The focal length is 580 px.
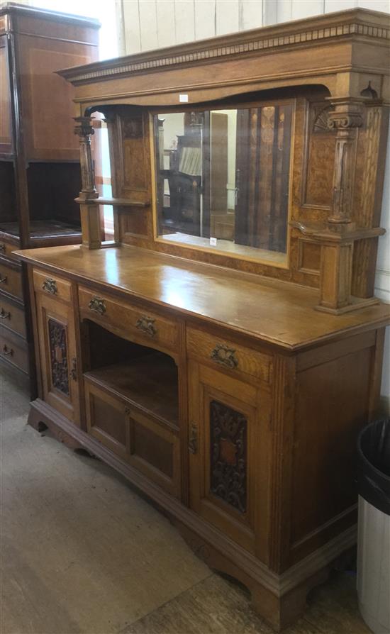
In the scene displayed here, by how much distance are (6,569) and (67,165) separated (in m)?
2.22

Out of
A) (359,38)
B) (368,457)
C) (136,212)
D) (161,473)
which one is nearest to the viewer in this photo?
(359,38)

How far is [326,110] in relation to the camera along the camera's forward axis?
1805 mm

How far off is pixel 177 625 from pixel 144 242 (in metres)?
1.62

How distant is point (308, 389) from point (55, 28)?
2.33m

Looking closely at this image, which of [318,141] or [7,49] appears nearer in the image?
[318,141]

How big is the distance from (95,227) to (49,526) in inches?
53.6

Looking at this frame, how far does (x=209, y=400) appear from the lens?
72.5 inches

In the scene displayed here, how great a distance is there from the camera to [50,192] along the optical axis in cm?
353

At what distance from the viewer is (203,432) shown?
6.23 ft

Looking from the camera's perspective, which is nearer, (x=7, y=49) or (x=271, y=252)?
(x=271, y=252)

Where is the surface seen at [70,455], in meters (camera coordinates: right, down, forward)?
(-0.59, 0.65, 2.72)

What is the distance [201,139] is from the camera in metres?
2.31

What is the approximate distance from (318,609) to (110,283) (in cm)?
130

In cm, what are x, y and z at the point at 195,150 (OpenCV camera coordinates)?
(0, -68, 235)

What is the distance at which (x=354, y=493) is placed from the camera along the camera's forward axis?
194 centimetres

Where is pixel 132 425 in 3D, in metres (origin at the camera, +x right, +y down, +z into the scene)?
(-0.25, 0.43, 2.28)

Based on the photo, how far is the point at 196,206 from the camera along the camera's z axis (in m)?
2.42

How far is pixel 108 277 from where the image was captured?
2.22 m

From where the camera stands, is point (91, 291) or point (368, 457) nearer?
point (368, 457)

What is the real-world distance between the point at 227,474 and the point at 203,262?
0.91 m

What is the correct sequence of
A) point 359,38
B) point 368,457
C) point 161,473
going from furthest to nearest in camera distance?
point 161,473 → point 368,457 → point 359,38

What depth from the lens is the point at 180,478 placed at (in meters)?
2.05
